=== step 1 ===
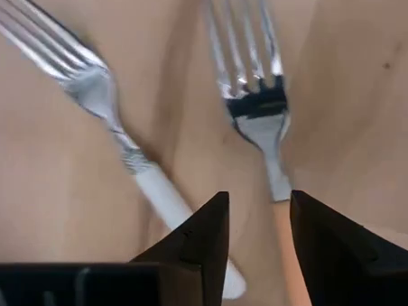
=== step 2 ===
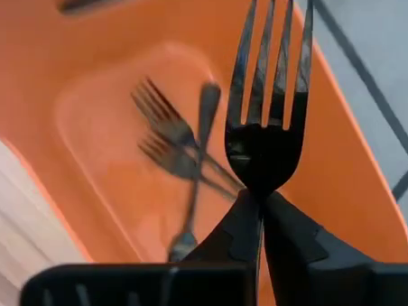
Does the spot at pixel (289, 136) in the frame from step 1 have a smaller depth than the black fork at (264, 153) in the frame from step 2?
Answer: nope
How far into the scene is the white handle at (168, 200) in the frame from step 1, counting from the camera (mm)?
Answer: about 143 mm
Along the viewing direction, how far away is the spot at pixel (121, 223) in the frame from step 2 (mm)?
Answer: about 254 mm
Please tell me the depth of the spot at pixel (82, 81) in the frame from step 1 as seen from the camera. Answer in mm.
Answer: about 139 mm
